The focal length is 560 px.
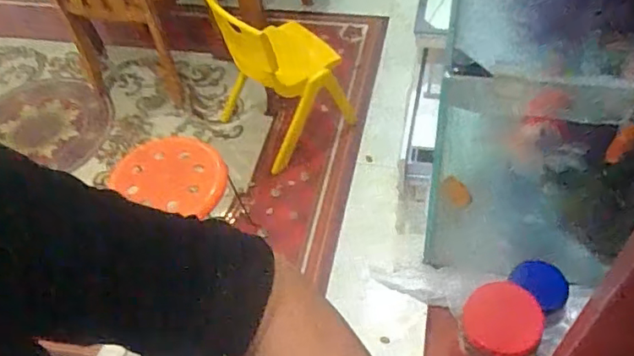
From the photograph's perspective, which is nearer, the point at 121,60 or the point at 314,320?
the point at 314,320

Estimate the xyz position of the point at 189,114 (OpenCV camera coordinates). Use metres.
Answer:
(-0.414, -0.205, 1.863)

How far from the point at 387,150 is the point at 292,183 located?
296 mm

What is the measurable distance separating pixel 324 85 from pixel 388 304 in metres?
0.69

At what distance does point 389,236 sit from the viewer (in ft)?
5.34

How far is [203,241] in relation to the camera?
0.34 metres

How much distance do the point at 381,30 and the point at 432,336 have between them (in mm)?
1601

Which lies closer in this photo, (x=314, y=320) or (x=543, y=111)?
(x=314, y=320)

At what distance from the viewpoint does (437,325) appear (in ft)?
1.98

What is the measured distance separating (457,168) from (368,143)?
3.877 feet

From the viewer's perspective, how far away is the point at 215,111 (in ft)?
6.09

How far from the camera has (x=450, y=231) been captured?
0.61 meters

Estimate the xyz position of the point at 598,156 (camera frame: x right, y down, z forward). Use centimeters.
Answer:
(24.8, -1.9, 48.2)

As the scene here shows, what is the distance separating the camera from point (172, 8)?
79.22 inches

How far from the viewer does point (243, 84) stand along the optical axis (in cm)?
179.1

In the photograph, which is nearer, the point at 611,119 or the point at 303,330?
the point at 303,330

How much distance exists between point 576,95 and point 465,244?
0.814 feet

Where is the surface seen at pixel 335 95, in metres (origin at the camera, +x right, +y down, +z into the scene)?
(0.057, -0.253, 1.739)

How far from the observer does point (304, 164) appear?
1.68m

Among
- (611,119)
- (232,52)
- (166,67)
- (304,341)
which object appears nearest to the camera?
(304,341)

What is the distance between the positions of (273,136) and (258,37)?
417 mm

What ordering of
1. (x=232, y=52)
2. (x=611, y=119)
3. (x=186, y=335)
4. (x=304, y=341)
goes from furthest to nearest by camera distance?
(x=232, y=52), (x=611, y=119), (x=186, y=335), (x=304, y=341)

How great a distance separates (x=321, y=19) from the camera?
6.760 feet
